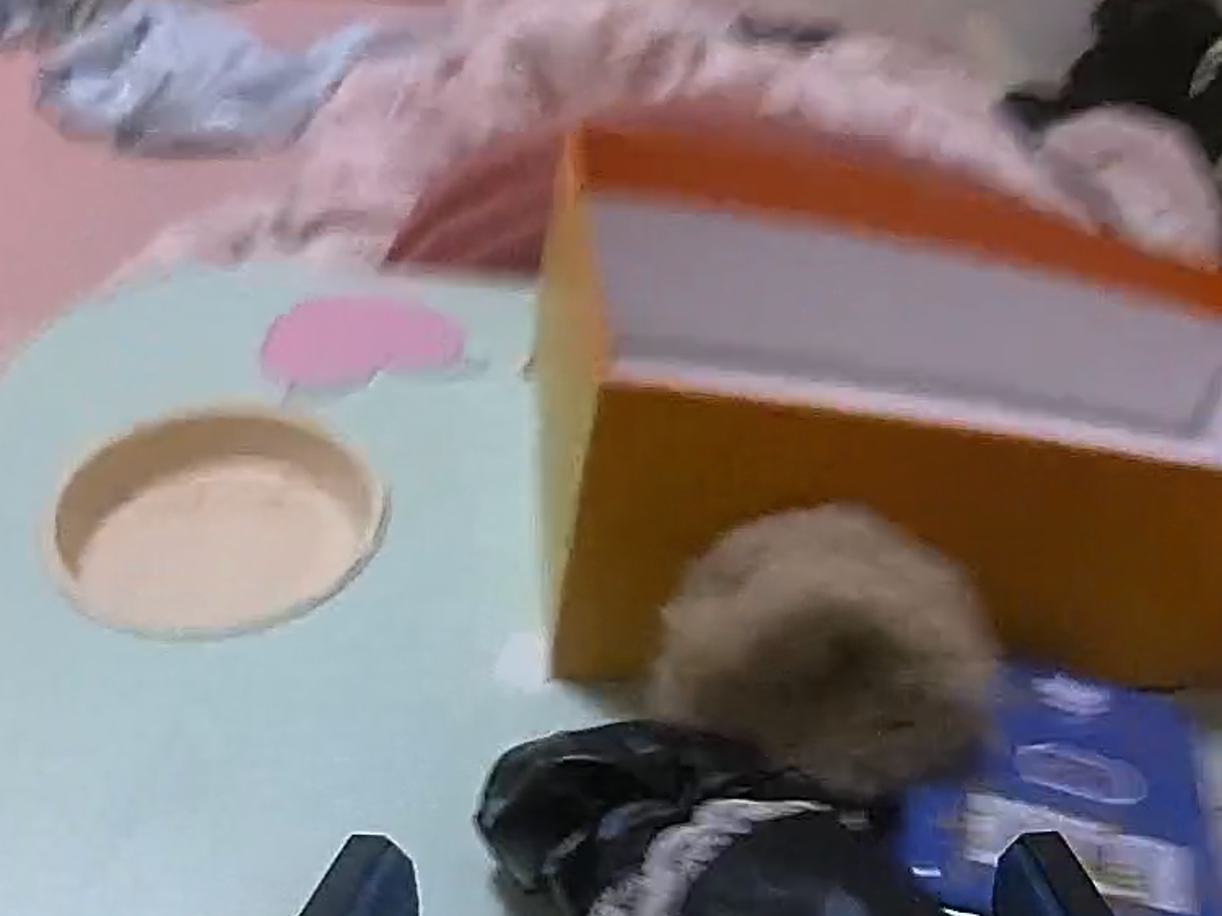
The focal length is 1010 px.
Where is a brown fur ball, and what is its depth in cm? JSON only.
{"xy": [819, 636], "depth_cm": 14.5}
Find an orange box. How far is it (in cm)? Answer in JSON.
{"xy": [1172, 484], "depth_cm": 17.0}
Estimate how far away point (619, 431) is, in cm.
14.8
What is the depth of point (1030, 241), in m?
0.269
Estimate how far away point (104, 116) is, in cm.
74.2
